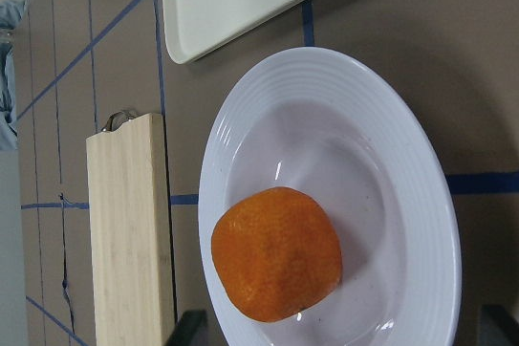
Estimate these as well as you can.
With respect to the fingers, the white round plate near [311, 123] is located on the left.
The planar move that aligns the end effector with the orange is 0.028m left and 0.001m up.
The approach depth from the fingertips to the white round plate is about 0.112m.
